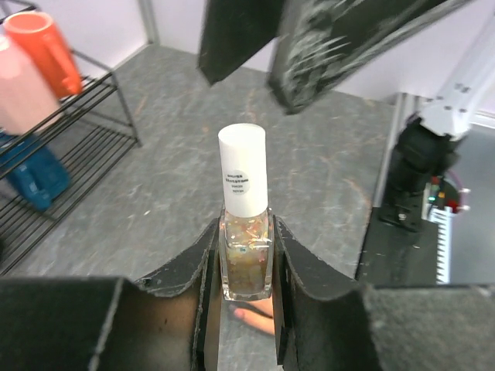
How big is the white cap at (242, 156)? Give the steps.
Actual span ≈ 3.4 cm
Endpoints: (241, 124), (246, 217)
Span in pixels = sqrt((246 - 241)^2 + (217 - 124)^2) = 93 px
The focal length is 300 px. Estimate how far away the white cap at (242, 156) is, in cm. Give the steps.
Depth = focal length * actual span / span in pixels = 300 * 3.4 / 93 = 11.0 cm
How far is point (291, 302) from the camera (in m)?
0.078
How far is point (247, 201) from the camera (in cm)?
11.0
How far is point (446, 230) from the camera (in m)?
0.507
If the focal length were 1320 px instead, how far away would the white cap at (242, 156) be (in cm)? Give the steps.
Depth = focal length * actual span / span in pixels = 1320 * 3.4 / 93 = 48.3 cm
